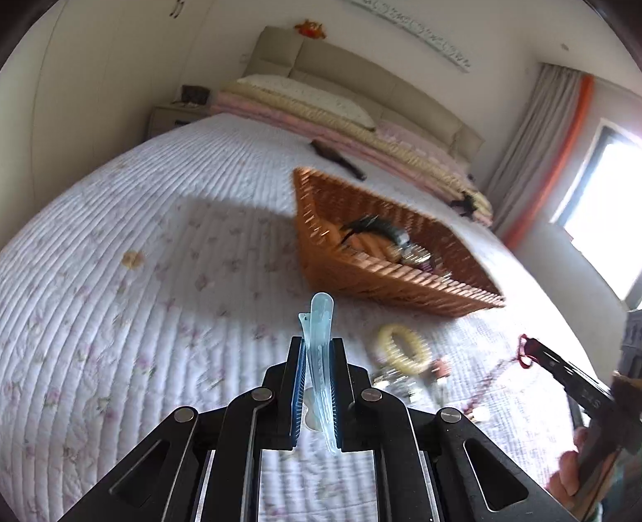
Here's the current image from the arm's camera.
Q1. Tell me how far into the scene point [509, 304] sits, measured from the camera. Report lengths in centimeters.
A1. 46.8

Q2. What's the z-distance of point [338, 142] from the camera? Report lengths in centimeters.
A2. 108.3

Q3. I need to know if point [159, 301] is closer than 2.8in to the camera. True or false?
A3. False

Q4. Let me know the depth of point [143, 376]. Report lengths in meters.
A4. 0.109

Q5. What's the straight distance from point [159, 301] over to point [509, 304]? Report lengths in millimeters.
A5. 636

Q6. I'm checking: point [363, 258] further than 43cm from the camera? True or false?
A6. False

